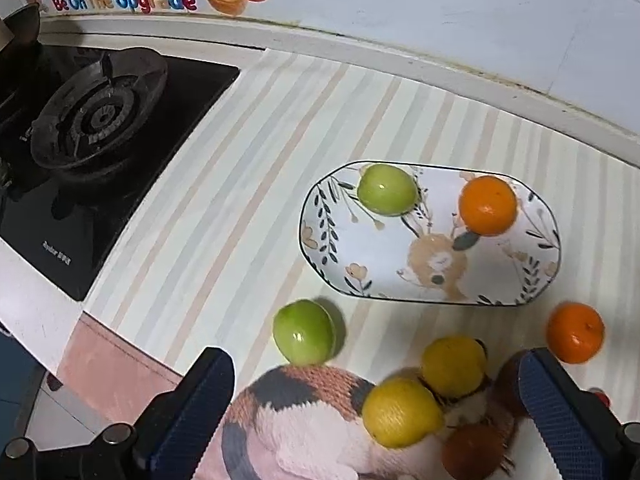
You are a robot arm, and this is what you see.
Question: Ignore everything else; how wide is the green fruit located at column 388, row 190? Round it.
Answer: 6 centimetres

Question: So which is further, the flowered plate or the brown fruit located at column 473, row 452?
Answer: the flowered plate

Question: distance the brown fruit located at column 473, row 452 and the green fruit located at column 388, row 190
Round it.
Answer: 25 centimetres

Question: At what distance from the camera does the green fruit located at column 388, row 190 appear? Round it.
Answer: 38 centimetres

